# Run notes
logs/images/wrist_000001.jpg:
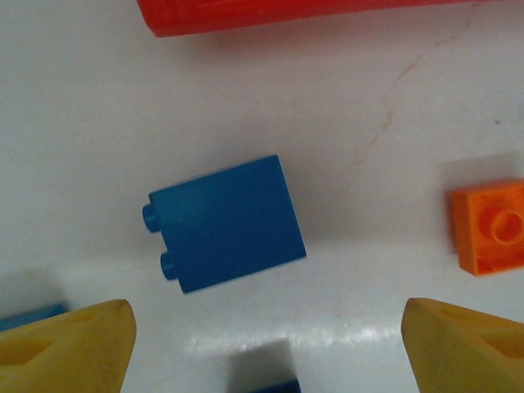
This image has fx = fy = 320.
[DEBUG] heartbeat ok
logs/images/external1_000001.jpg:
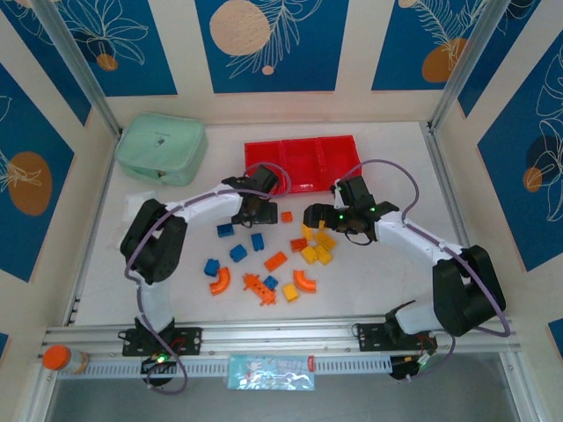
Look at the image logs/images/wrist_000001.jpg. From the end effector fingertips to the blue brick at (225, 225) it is 2.9cm.
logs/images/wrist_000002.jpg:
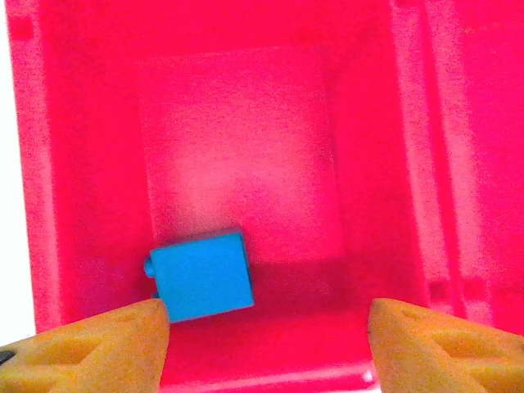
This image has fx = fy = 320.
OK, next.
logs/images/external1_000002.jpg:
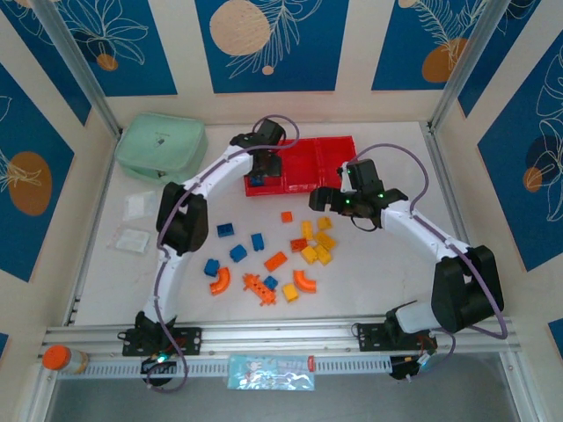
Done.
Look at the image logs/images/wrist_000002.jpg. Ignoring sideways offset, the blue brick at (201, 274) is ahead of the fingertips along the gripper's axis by 3.7cm.
